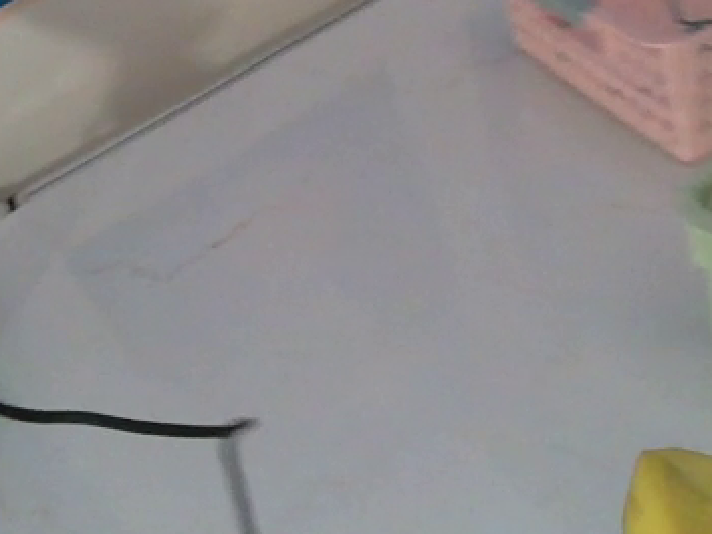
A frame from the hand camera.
Operator: Guess how far point <668, 107> is from the lens. I need it in mm.
Robot: 413 mm
Operator: Which sits closer to the camera, point <390, 478> or point <652, 194>, in this frame?
Robot: point <390, 478>
Operator: Checking: how far is point <475, 337> from my camera right now, in mm?
Robot: 394 mm
Operator: what is distance of point <472, 355> to the camera
I need it in mm.
Robot: 387 mm
Operator: Tell me how far it is between point <362, 93> and point <472, 355>. I need it in mm.
Robot: 283 mm
